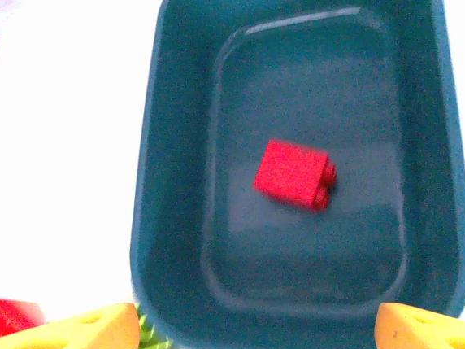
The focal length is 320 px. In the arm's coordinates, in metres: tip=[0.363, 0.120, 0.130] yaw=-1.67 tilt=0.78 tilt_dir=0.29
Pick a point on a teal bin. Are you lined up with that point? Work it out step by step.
Teal bin: at (263, 98)
Where the gripper would land, going straight down: (320, 299)
Offset right in the image ≈ -0.035 m
Offset up in the image ≈ 0.147 m
Image right, in the arm's axes = (cos(yaw), sin(yaw)) = (cos(-1.67), sin(-1.67)) = (-0.099, -0.995)
Image up, in the arm's axes = (-sin(yaw), cos(yaw)) = (0.995, -0.099)
Move = offset right * image right + offset up * image up = -0.035 * (-0.099, -0.995) + 0.147 * (0.995, -0.099) = (0.150, 0.020) m
Target = tip + move = (0.363, 0.120) + (0.150, 0.020) = (0.513, 0.140) m
Length of the move = sqrt(0.150^2 + 0.020^2) = 0.151 m
Lined up (within 0.02 m)? 0.151 >= 0.02, so no
